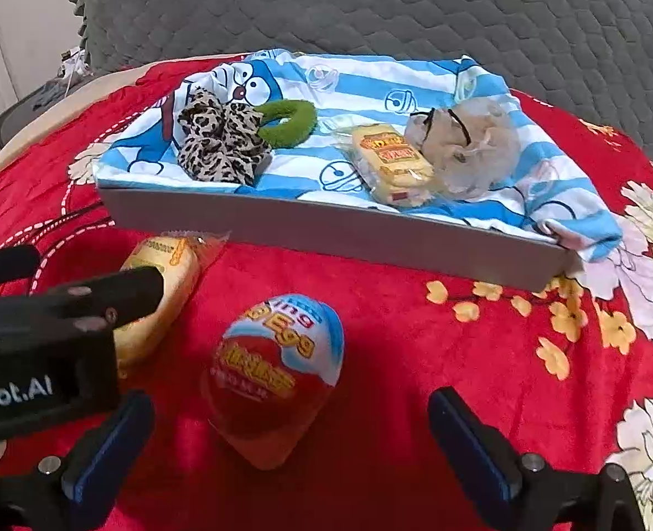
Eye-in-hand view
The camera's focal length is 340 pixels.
### What distance separates the spot at pixel (471, 210) from the camera in mm? Roughly is fine.
209 millimetres

### Find the depth of the spot at pixel (429, 124). Use mm. Roughly is fine.
218 millimetres

### Estimate how far from the lens the spot at pixel (387, 331) is. Use mm. Roughly is fine.
160 millimetres

### Which has the larger distance to the camera, the spot at pixel (40, 273) or the spot at pixel (311, 116)?
the spot at pixel (311, 116)

### the camera and the spot at pixel (168, 489) less than 50 millimetres apart? True or false?
false

### The spot at pixel (493, 221) is how far from the camera in mm? Roughly is fine.
164 millimetres

### What is the direct line distance between the spot at pixel (168, 489) and the spot at pixel (387, 331) in mm? Roughly is fine.
122 millimetres

